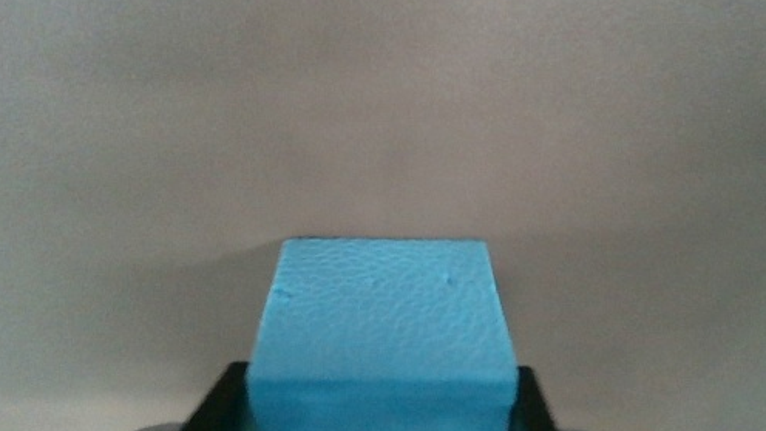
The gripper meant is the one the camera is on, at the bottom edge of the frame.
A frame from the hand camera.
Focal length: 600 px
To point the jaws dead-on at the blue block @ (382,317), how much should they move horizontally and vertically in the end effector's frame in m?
Right by 0.002 metres; up by 0.032 metres
